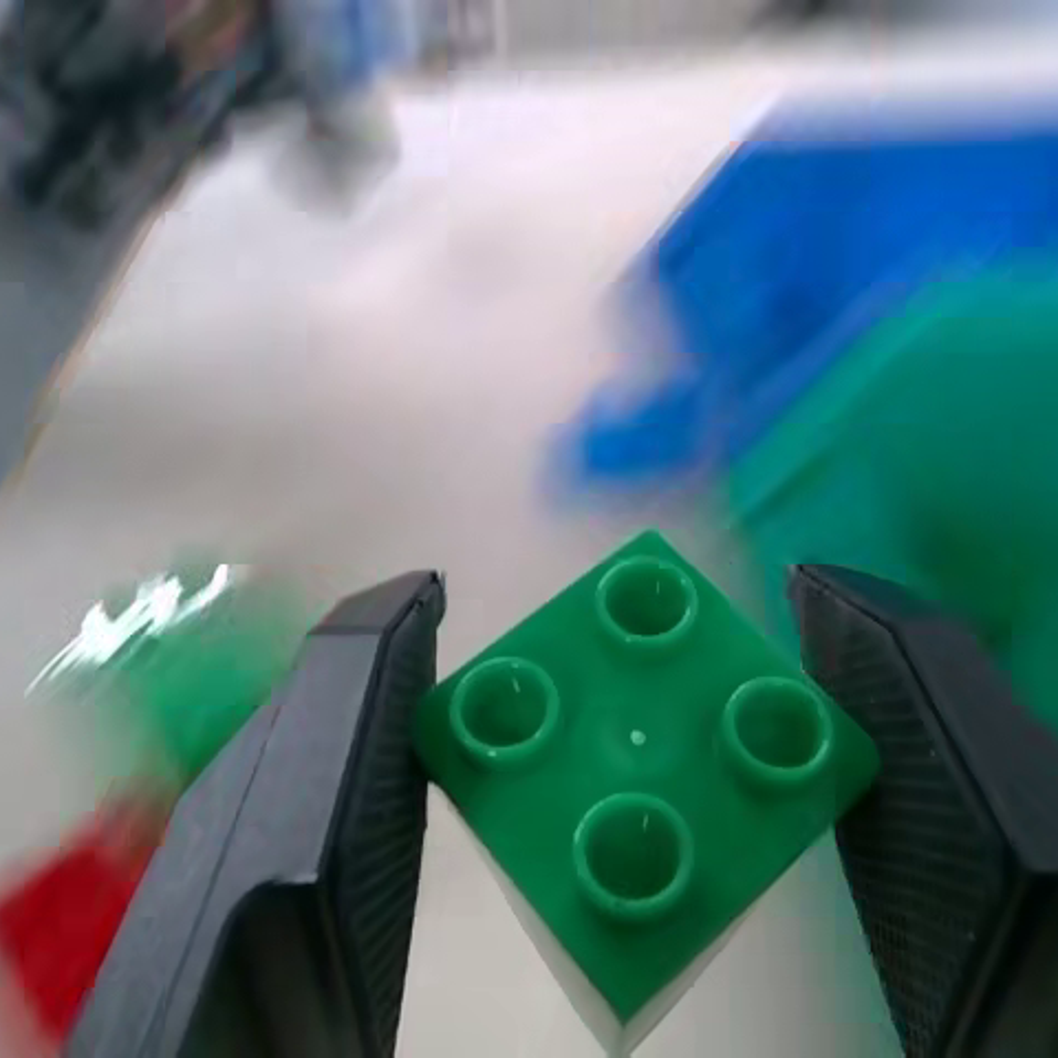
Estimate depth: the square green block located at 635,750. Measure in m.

The depth is 0.077m.

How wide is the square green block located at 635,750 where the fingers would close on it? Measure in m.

Something like 0.031m.

